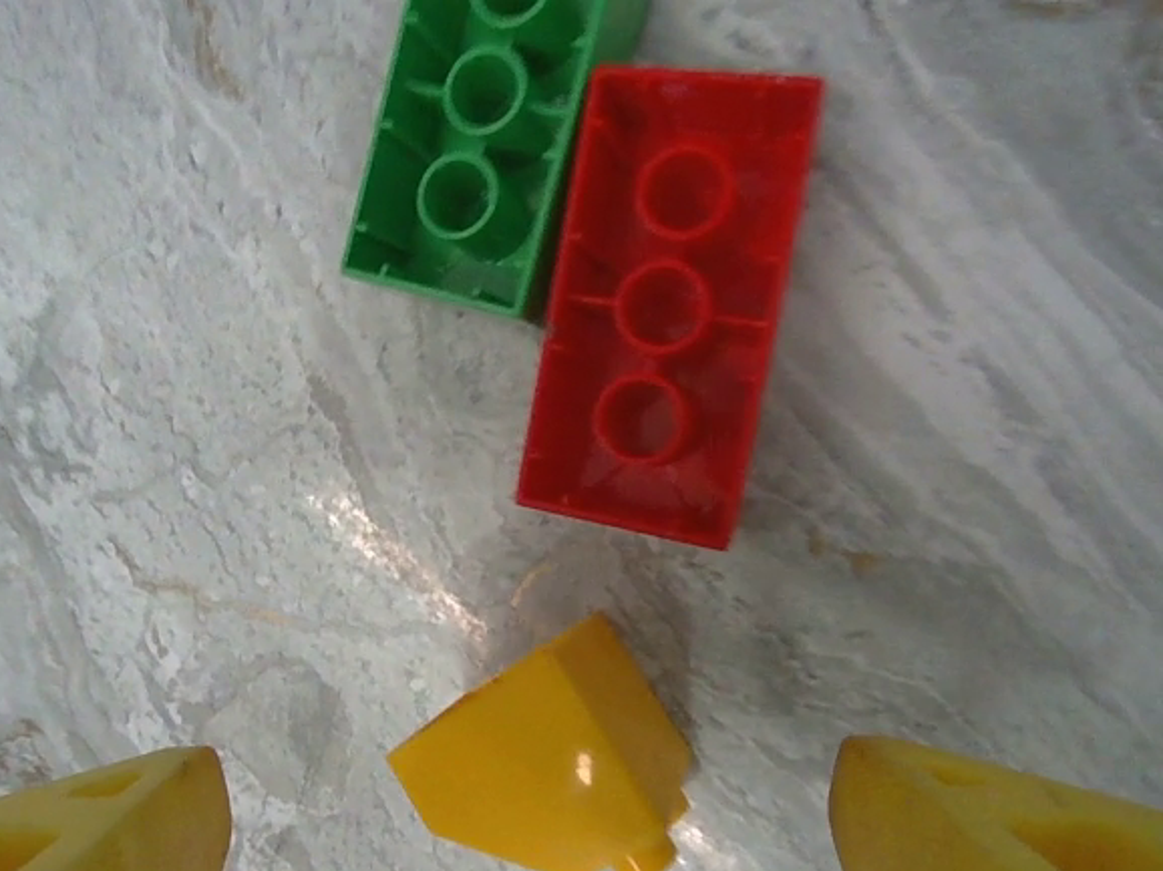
| line length the yellow-orange lego at x=552, y=769 to the red lego at x=691, y=165 | 0.086 metres |
| the yellow-orange lego at x=552, y=769 physical width | 0.037 metres |
| the red lego at x=691, y=165 observed depth | 0.110 metres |
| closer one (the green lego at x=459, y=212, the yellow-orange lego at x=552, y=769) | the yellow-orange lego |
